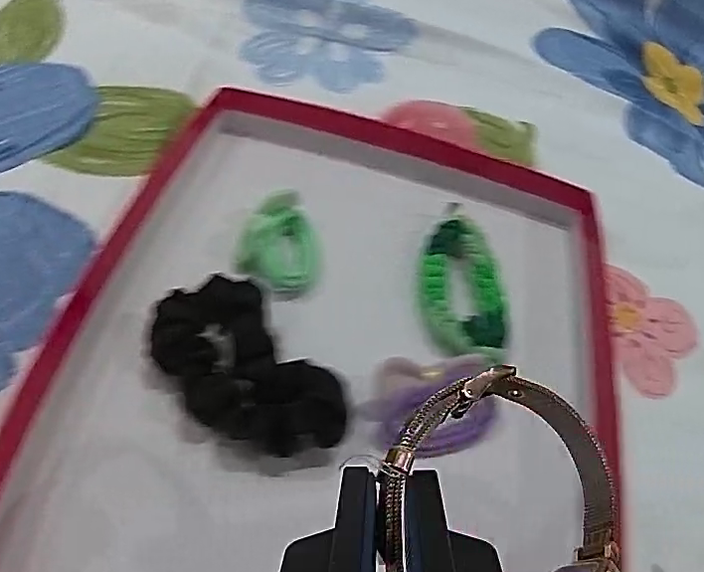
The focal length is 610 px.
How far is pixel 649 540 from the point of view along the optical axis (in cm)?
22.2

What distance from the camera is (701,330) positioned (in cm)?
30.9

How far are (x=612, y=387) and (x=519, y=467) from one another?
0.167 ft

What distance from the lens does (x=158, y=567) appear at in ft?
0.59

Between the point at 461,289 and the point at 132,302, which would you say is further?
the point at 461,289

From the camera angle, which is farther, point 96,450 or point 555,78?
point 555,78

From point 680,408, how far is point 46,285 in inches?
11.83

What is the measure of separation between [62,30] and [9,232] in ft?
0.52

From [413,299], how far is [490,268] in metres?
0.04

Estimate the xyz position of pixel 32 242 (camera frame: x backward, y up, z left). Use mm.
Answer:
(-239, 21, 138)

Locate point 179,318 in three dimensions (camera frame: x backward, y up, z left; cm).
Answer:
(-22.5, -1.2, 6.5)

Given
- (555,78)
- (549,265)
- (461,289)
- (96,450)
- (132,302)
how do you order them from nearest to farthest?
(96,450), (132,302), (461,289), (549,265), (555,78)

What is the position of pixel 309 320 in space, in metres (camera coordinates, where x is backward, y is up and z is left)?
(-0.260, -0.015, 0.018)

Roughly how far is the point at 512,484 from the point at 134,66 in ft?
0.97

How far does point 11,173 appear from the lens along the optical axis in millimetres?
255

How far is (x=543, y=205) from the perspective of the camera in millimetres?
329

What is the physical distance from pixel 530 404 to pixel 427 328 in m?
0.14

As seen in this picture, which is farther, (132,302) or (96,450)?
(132,302)

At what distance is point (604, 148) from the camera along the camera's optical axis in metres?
0.38

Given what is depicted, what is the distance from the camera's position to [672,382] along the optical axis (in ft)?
0.93

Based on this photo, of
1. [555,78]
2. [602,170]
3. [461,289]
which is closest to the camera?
[461,289]

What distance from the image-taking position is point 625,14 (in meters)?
0.47

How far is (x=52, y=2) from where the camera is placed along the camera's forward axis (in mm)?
329
